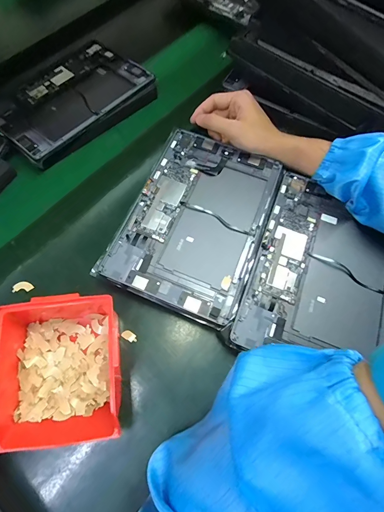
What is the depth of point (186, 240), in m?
0.390
